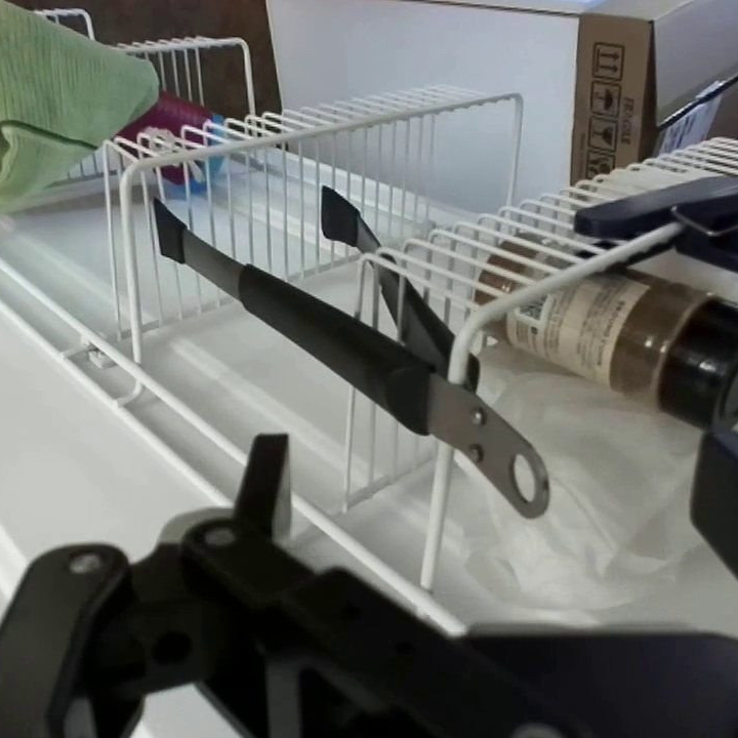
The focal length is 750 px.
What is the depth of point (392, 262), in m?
0.263
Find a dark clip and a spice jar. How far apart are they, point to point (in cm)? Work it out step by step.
Dark clip: pixel (709, 203), depth: about 25.5 cm
Spice jar: pixel (637, 331), depth: about 25.8 cm
Gap in the image plane: about 4.9 cm
Depth gap = 25.8 - 25.5 = 0.3 cm
Total distance = sqrt(gap in the image plane^2 + depth gap^2) = sqrt(4.9^2 + 0.3^2) = 4.9 cm
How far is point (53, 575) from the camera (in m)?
0.103
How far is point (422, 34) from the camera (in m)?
1.278
